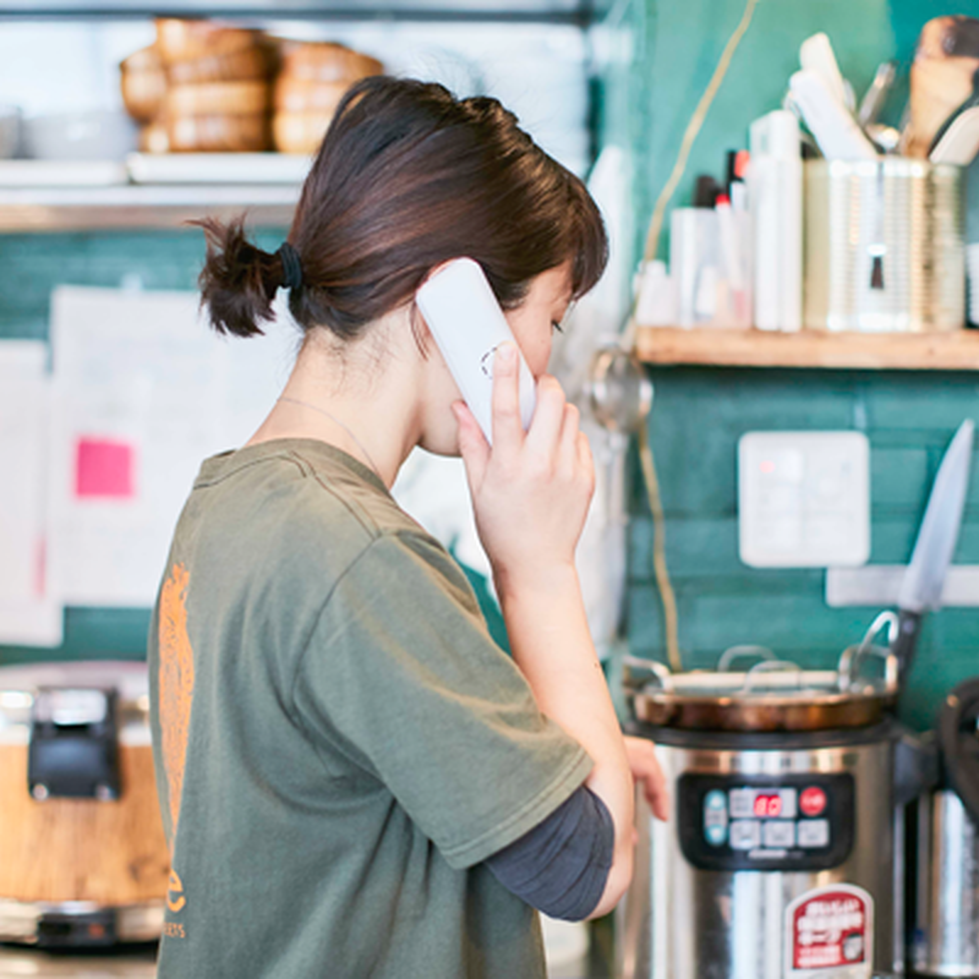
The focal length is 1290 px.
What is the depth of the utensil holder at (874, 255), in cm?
148.5
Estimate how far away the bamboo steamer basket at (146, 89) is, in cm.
172.1
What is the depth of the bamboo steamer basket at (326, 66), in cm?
166.3
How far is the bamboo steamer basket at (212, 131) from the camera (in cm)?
166.0
